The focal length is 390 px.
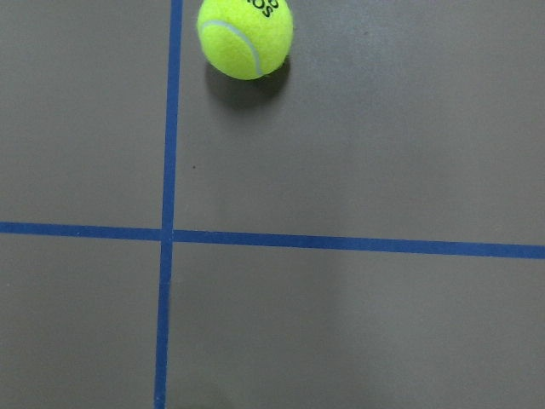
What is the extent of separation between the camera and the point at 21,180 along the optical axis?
34.5cm

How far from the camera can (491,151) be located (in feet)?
0.987

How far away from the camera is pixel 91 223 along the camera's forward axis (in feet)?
1.106

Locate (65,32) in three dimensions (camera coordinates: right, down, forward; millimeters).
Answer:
(-180, -148, 340)

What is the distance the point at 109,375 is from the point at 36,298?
93 millimetres

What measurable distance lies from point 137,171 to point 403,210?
8.68 inches

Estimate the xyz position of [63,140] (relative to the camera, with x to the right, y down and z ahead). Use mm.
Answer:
(-182, -55, 340)

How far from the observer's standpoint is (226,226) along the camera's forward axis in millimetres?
323

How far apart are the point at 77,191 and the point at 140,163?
6.2 centimetres

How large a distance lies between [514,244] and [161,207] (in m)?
0.281

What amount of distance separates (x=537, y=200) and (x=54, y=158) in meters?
0.396

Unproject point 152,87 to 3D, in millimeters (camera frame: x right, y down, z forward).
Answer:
(-101, -98, 331)

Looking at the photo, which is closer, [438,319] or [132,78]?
[438,319]

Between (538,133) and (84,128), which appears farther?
(84,128)

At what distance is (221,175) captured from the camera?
324 millimetres

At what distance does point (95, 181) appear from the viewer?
1.106 feet

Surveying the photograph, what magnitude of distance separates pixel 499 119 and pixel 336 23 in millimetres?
147

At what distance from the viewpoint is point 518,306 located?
298 millimetres

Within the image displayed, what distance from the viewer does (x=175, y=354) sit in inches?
12.89

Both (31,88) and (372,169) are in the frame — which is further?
(31,88)

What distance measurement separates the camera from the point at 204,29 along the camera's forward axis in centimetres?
27.0
